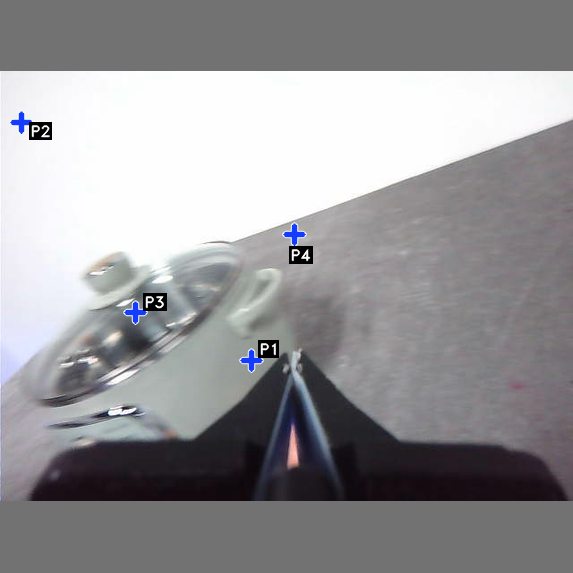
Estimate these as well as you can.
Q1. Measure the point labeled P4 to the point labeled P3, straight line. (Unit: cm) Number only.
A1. 44.0

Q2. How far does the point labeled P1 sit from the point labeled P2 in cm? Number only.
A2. 83.5

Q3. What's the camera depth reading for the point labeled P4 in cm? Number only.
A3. 79.4

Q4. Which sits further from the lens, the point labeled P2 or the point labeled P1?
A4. point labeled P2

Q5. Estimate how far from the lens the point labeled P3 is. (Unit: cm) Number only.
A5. 40.3

